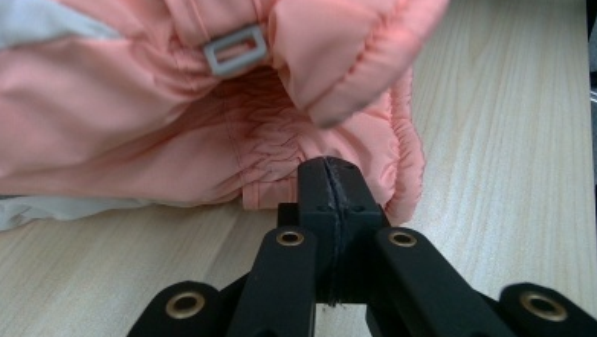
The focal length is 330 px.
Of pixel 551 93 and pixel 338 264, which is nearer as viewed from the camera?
pixel 338 264

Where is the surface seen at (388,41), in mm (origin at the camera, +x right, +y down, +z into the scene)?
(17, -24, 63)

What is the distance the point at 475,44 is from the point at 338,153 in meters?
0.149

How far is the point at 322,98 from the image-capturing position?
0.225 feet

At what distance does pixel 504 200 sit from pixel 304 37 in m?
0.131

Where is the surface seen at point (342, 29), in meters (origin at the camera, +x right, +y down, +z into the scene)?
(0.008, -0.026, 0.062)

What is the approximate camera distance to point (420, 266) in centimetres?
6.2

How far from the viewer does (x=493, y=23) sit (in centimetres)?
20.5

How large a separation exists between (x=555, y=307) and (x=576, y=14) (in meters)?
0.252

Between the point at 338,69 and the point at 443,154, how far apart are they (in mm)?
109

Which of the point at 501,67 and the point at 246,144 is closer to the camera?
the point at 246,144

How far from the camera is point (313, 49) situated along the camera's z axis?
2.48 inches

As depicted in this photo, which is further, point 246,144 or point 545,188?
point 545,188

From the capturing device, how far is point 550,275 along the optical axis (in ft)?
0.441

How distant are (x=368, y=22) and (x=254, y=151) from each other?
0.048m

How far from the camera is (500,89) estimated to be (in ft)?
0.589

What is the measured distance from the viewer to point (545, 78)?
7.39 inches

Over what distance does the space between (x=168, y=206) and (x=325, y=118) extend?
0.280ft

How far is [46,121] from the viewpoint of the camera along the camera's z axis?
0.220 ft

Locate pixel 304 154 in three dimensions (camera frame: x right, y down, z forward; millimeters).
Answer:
(2, -4, 98)

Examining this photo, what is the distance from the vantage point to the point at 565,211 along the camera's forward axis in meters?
0.149

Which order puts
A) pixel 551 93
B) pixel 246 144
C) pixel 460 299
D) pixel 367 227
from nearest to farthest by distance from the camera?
pixel 460 299 < pixel 367 227 < pixel 246 144 < pixel 551 93

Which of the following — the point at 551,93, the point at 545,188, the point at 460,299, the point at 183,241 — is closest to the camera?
the point at 460,299
